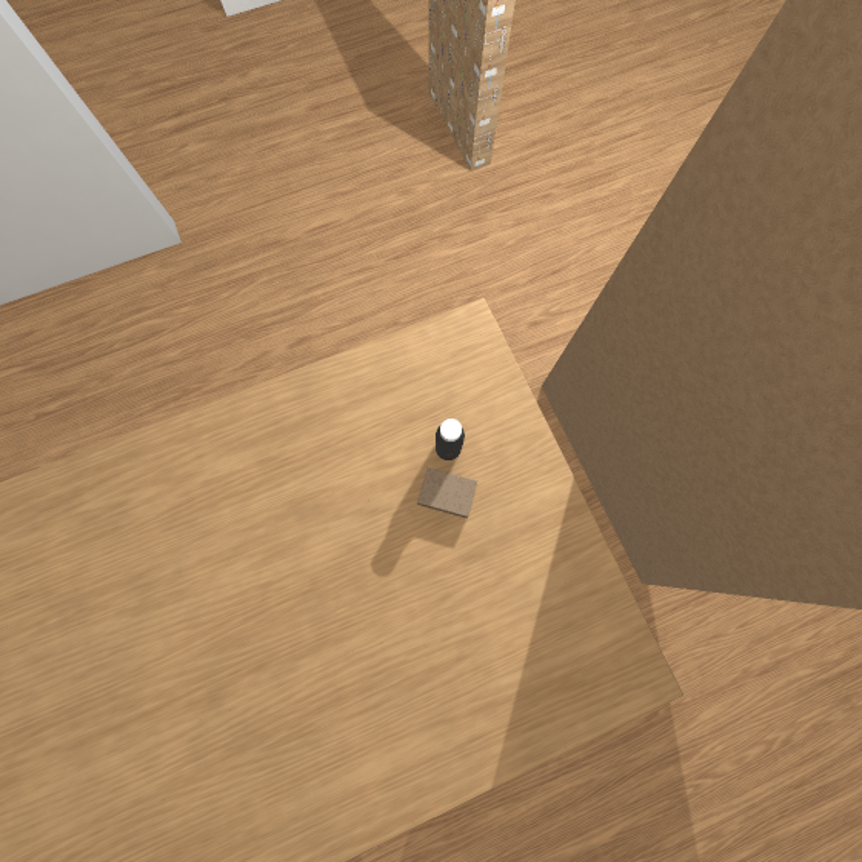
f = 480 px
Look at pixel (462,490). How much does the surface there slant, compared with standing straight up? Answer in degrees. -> 90°
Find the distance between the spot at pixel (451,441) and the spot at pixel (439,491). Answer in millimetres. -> 99 millimeters
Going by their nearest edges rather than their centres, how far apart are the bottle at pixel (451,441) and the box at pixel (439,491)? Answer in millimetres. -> 24 millimeters
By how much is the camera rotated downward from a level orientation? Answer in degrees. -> 75°
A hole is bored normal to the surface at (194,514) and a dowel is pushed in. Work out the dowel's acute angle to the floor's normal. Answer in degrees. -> 0°
